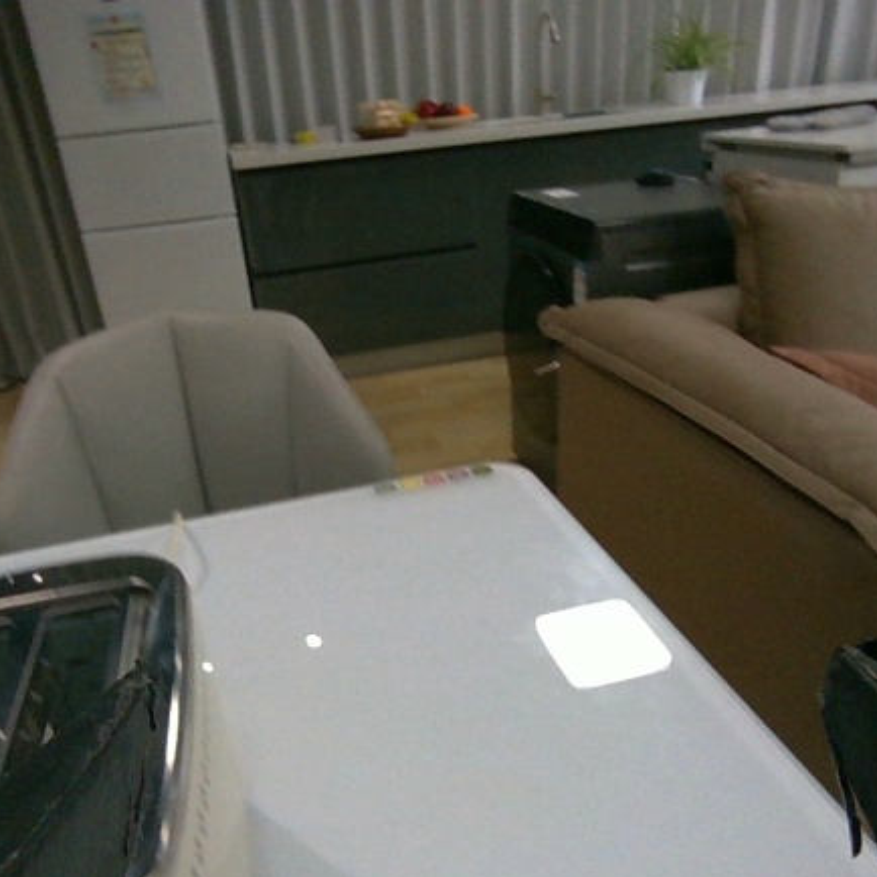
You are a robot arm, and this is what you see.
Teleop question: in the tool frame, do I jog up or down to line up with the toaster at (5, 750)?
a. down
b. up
a
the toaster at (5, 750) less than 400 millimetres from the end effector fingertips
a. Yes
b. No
a
